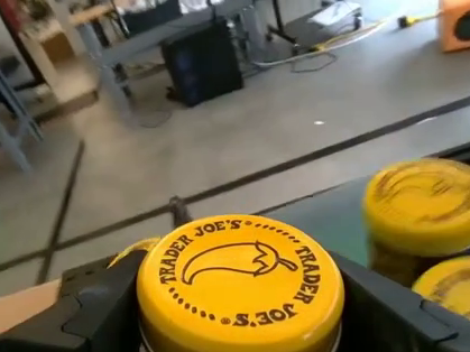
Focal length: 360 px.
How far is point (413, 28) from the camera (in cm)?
233.9
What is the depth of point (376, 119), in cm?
175.8
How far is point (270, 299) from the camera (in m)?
0.077
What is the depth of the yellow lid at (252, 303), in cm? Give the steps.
Actual size ≈ 4.3 cm
Opposite edges: (139, 303), (342, 303)
Size in the image = 342 − 139 = 203 px
Depth = focal length × actual size / size in the image = 360 × 4.3 / 203 = 7.6 cm
